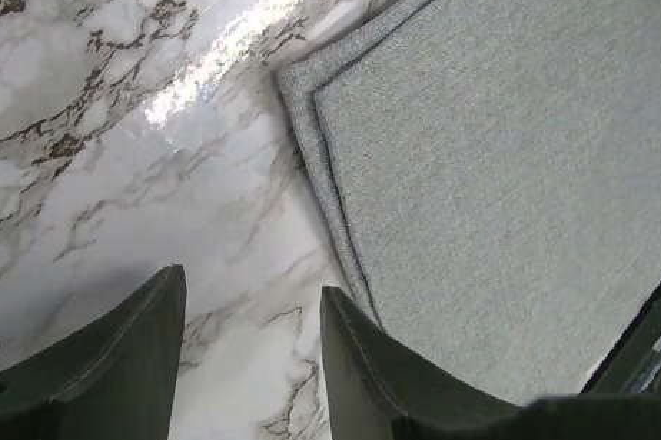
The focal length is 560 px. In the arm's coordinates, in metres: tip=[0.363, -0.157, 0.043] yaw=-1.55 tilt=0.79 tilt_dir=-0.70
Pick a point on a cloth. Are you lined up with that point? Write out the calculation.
Cloth: at (504, 135)
Spot straight below the gripper: (205, 268)
Error right in the picture ≈ 0.139 m
Error up in the picture ≈ 0.029 m
Picture right, in the arm's axes = (cos(yaw), sin(yaw)) = (cos(-1.55), sin(-1.55)) = (0.021, -1.000)
Picture up, in the arm's axes = (-sin(yaw), cos(yaw)) = (1.000, 0.021)
Move = error right · picture right + error up · picture up = 0.139 · (0.021, -1.000) + 0.029 · (1.000, 0.021) = (0.032, -0.138) m
New position = tip + move = (0.363, -0.157) + (0.032, -0.138) = (0.395, -0.295) m
Length of the move = √(0.032² + (-0.138)²) = 0.142 m
Lined up (within 0.02 m)? 0.142 ≥ 0.02, so no
